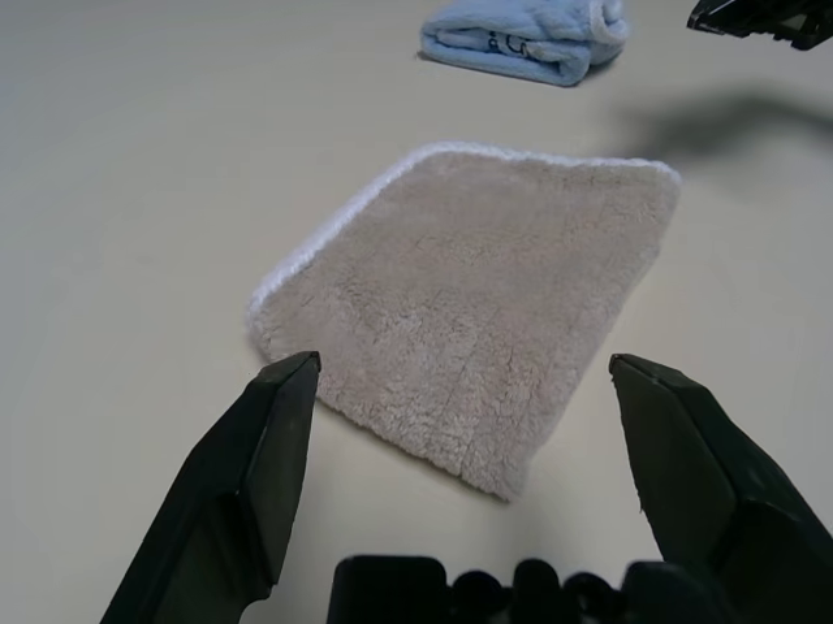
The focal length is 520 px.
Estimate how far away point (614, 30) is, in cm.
40.5
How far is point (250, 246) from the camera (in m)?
0.285
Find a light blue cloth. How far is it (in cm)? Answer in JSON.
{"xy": [534, 39], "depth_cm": 40.0}
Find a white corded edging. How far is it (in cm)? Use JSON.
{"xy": [302, 256], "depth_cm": 26.5}
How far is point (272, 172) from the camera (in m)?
0.335
